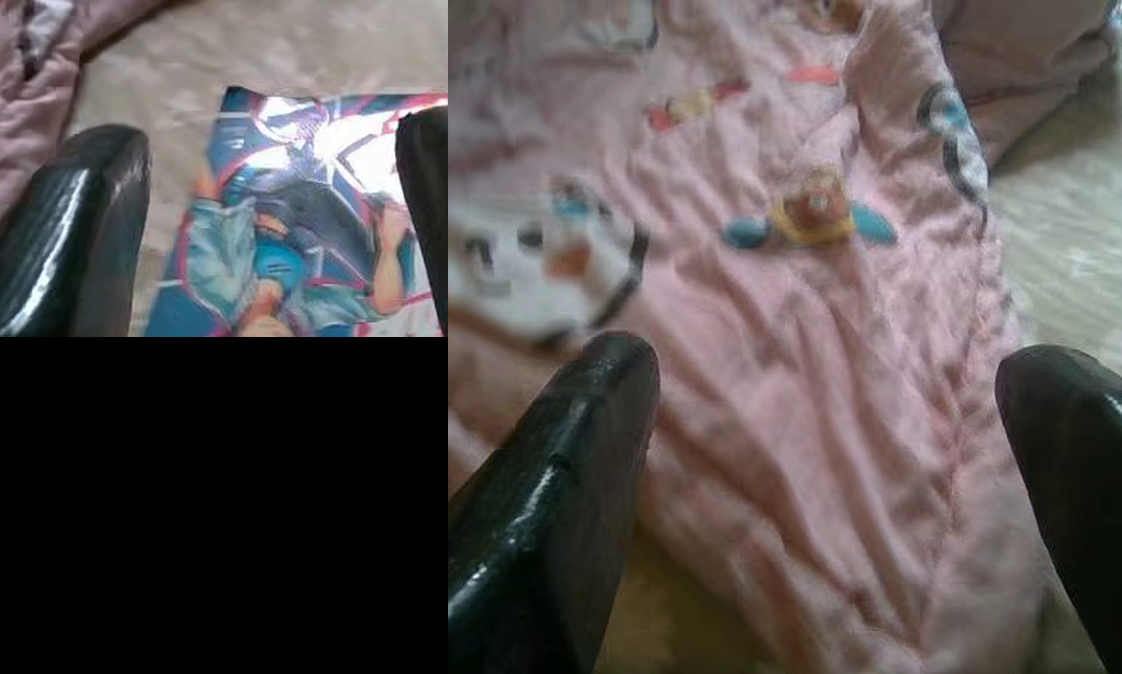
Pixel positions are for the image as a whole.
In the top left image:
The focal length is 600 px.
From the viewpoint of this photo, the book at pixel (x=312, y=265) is 12 inches away.
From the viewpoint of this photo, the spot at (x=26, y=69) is 16 inches away.
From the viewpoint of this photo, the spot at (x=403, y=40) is 16 inches away.
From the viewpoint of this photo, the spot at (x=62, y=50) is 16 inches away.
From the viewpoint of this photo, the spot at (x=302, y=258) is 12 inches away.
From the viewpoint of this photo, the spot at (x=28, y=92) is 15 inches away.
